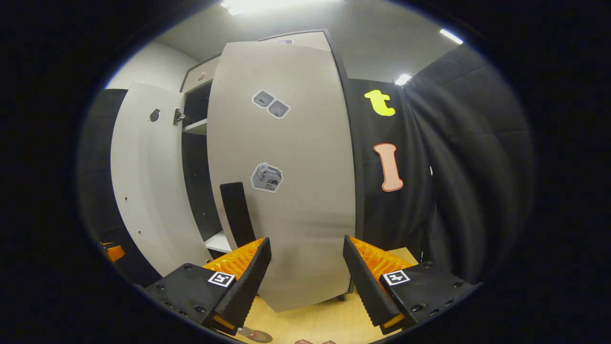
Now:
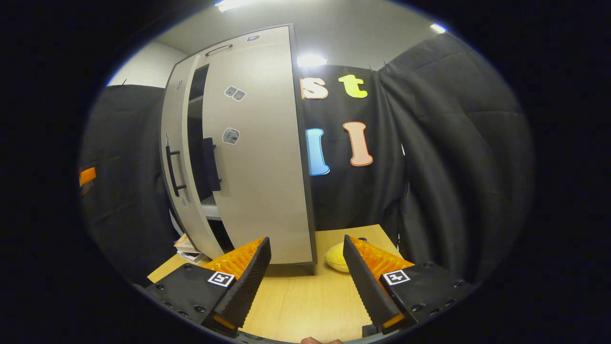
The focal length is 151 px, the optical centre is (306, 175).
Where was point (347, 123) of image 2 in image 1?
[378, 146]
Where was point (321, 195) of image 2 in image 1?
hidden
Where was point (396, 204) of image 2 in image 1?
[423, 226]
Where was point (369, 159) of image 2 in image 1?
[400, 184]
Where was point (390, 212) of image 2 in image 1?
[416, 234]
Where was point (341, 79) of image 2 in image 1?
[367, 95]
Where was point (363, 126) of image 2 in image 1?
[393, 148]
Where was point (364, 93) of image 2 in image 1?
[392, 111]
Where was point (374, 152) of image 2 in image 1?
[404, 176]
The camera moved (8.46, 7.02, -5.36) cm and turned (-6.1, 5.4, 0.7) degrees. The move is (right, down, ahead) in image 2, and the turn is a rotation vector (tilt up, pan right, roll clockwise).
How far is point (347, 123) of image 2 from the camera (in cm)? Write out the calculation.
In image 1: (378, 146)
Lens distortion: too large to triangulate
Depth by eye ≈ 85.0 cm
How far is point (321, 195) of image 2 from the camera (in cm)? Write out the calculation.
In image 1: hidden, so can't triangulate
Depth by eye ≈ 84.8 cm
